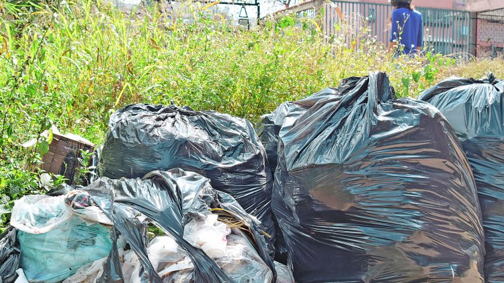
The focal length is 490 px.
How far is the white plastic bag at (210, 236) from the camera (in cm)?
174.0
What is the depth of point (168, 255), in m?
1.786
